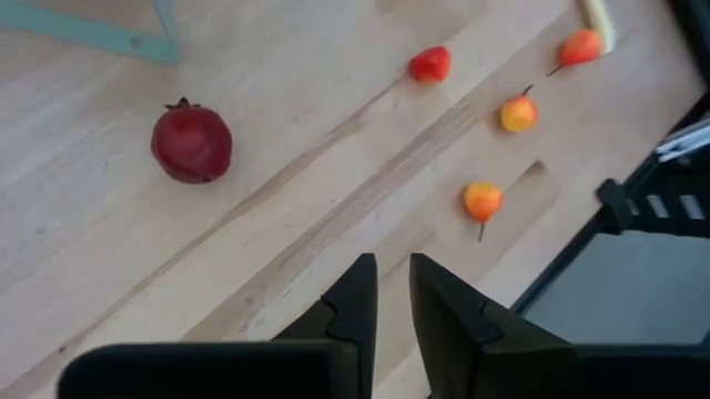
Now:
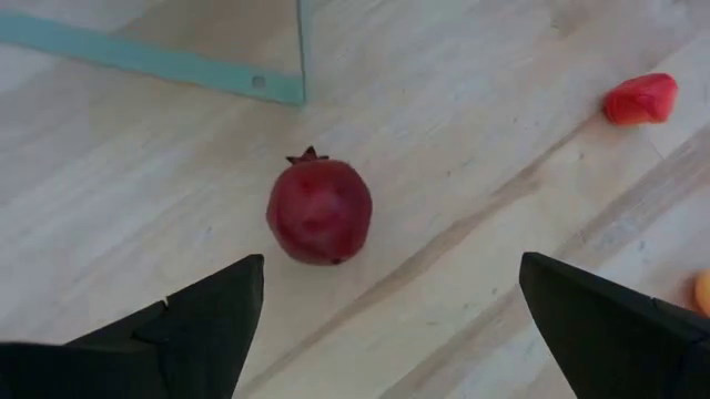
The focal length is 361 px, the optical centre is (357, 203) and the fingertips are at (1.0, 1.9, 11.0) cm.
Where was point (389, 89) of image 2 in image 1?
[248, 51]
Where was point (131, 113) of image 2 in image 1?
[16, 65]
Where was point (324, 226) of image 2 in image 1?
[195, 155]
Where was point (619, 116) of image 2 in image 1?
[419, 76]
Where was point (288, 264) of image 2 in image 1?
[173, 186]
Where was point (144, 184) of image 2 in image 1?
[41, 127]
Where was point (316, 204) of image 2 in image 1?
[188, 139]
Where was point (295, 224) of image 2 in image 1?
[173, 154]
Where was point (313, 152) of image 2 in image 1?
[186, 101]
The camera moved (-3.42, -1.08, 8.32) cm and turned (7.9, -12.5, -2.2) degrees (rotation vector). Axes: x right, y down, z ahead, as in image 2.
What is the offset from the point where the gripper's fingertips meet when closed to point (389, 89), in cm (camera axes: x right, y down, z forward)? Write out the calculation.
Match in image 1: (248, 51)
Lens distortion: small
With the camera's turn undone = (248, 51) rotated by (-7.9, 12.5, 2.2) degrees = (337, 109)
Parallax in x = 337 − 389 = -52 px
Pixels from centre = 337 − 357 = -20 px
Depth = (focal length × move right − pixels from centre × move ahead) ÷ parallax = (361 × (-3.42) − (-20) × 8.32) ÷ (-52) = (-1234.62 − (-166.4)) ÷ (-52) = -1068.22 ÷ (-52) = 20.5 cm
Right of the camera = (x − centre x) × depth ÷ focal length = (389 − 357) × 20.5 ÷ 361 = 1.8 cm
Down from the camera = (y − centre y) × depth ÷ focal length = (89 − 203) × 20.5 ÷ 361 = -6.5 cm
Offset = (right, down, depth) − fingertips = (1.8, -6.5, 20.5) − (1.0, 1.9, 11.0) = (0.8, -8.4, 9.5) cm
Between the fingers? no
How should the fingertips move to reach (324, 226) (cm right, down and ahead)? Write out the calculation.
Match in image 1: (195, 155)
Lens distortion: small
With the camera's turn undone = (195, 155) rotated by (-7.9, 12.5, 2.2) degrees = (284, 203)
Parallax in x = 284 − 324 = -40 px
Pixels from centre = 284 − 357 = -73 px
Depth = (focal length × move right − pixels from centre × move ahead) ÷ parallax = (361 × (-3.42) − (-73) × 8.32) ÷ (-40) = (-1234.62 − (-607.36)) ÷ (-40) = -627.26 ÷ (-40) = 15.7 cm
Right of the camera = (x − centre x) × depth ÷ focal length = (324 − 357) × 15.7 ÷ 361 = -1.4 cm
Down from the camera = (y − centre y) × depth ÷ focal length = (226 − 203) × 15.7 ÷ 361 = 1.0 cm
Offset = (right, down, depth) − fingertips = (-1.4, 1.0, 15.7) − (1.0, 1.9, 11.0) = (-2.4, -0.9, 4.7) cm
Between the fingers? no
